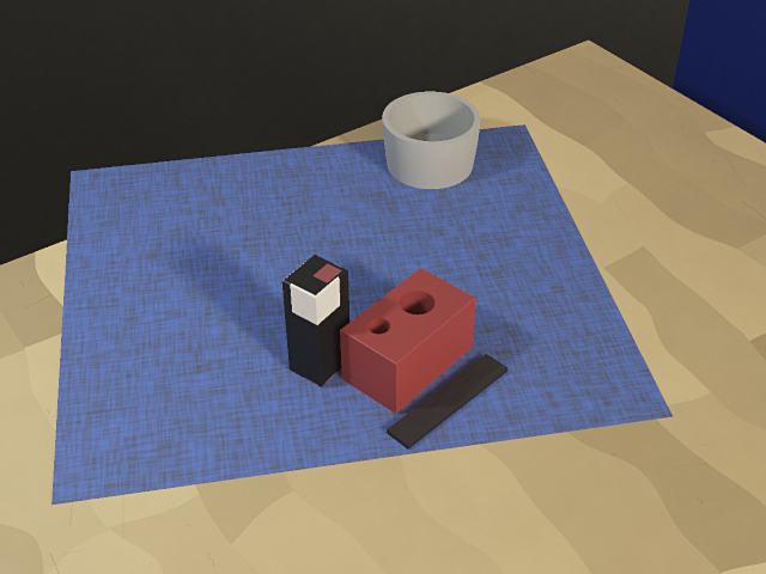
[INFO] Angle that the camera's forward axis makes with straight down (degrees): 49
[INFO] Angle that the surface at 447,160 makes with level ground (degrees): 86
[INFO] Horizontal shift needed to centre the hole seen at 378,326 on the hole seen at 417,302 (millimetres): 30
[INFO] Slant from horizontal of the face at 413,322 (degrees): 0
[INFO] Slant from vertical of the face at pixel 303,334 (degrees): 0
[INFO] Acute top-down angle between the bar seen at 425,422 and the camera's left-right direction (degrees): 45
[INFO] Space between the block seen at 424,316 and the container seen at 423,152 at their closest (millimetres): 134
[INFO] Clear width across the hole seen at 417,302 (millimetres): 21
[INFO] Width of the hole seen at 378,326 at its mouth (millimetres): 13
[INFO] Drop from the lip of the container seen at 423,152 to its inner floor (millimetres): 33
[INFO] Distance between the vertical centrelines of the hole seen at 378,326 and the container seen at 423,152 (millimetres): 225
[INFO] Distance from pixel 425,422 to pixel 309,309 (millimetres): 94
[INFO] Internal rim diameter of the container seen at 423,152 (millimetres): 63
